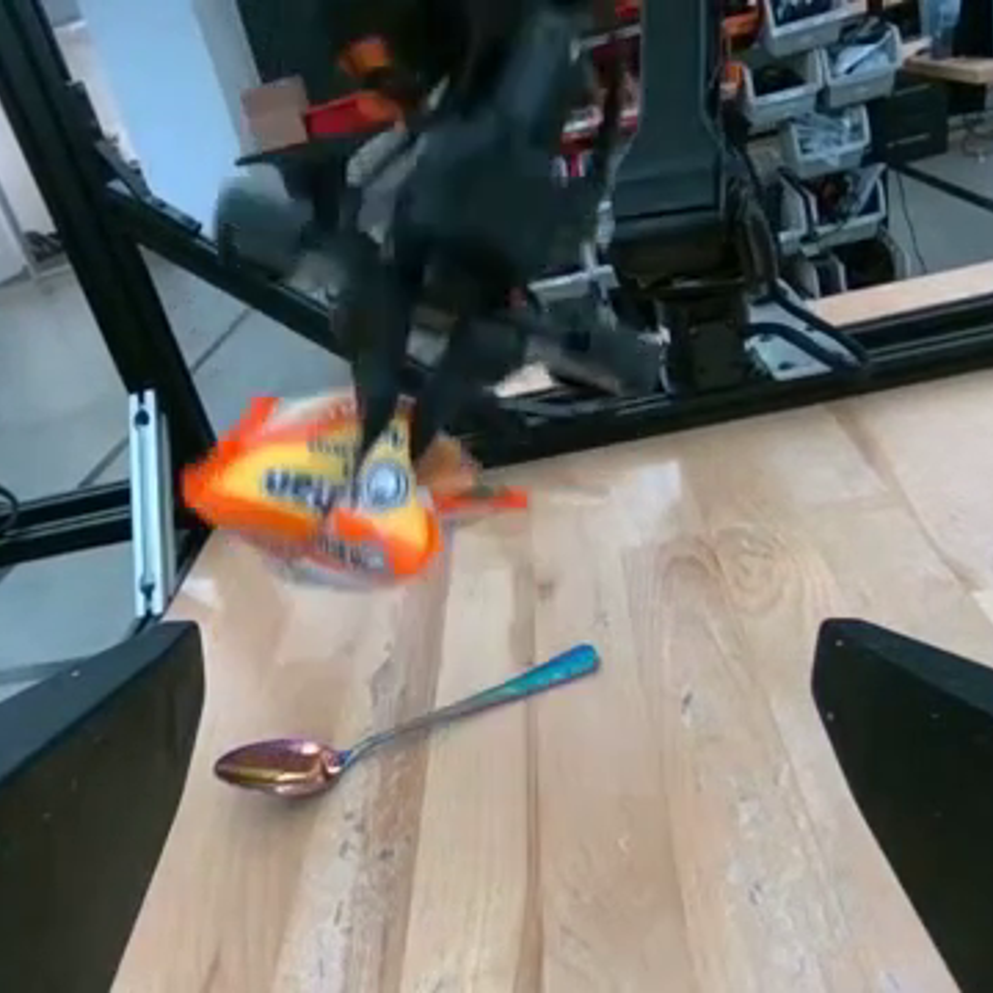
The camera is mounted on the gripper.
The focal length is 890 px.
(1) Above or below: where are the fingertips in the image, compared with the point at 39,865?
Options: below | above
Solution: above
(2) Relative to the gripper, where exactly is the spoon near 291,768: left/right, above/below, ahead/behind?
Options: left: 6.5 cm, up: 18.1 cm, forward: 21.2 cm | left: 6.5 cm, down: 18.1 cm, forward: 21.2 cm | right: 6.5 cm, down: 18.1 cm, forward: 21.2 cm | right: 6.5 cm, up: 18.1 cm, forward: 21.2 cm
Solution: left: 6.5 cm, down: 18.1 cm, forward: 21.2 cm
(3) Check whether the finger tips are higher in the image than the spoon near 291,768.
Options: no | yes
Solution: yes
